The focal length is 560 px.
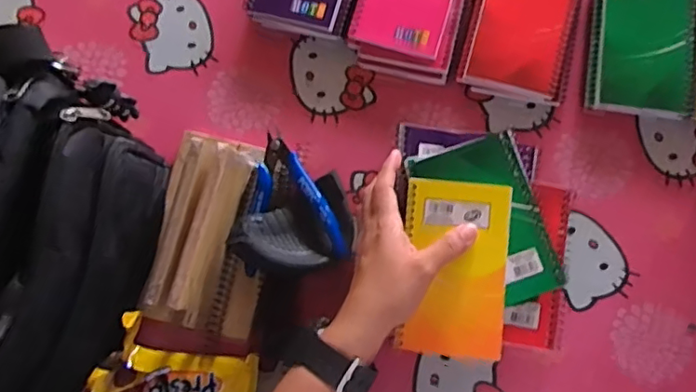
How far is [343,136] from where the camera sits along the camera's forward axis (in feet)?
1.668

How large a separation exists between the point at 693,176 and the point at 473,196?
0.209m

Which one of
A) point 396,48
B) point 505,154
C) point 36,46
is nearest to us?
point 36,46

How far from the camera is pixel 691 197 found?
0.465m

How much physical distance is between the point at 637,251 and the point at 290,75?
34.6 cm

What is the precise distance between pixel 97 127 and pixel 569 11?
0.401 meters

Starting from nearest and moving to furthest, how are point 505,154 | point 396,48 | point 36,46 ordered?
point 36,46
point 505,154
point 396,48

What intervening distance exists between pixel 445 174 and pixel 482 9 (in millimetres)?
170

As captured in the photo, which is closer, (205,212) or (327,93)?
(205,212)

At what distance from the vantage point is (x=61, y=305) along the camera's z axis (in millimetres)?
391

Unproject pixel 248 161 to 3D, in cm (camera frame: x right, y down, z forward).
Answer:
(-8.2, -3.0, 49.5)

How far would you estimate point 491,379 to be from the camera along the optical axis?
1.503 ft

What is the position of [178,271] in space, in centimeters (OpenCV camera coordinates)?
(-12.0, 5.4, 42.2)

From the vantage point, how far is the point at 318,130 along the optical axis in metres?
0.509

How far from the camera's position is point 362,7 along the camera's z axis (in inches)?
19.78

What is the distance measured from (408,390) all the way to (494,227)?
0.155 m

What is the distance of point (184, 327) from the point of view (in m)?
0.486

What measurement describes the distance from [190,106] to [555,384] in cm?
40.1

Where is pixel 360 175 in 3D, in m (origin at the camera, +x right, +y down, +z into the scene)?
(0.014, -0.018, 0.500)

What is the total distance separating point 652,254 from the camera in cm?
45.9

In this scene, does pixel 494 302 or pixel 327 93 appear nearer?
pixel 494 302

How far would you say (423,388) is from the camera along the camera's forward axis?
46.4 centimetres

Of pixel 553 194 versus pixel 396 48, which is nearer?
pixel 553 194
